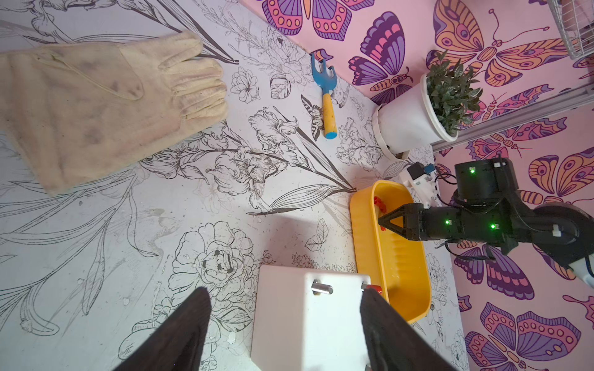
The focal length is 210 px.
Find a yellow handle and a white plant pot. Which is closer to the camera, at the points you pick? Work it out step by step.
Yellow handle: at (331, 133), depth ≈ 43.5 cm
White plant pot: at (407, 125), depth ≈ 51.2 cm
Depths: 43.5 < 51.2
Closer to the camera: yellow handle
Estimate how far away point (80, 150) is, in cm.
21.6
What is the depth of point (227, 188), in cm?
30.3
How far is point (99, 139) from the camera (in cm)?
22.8
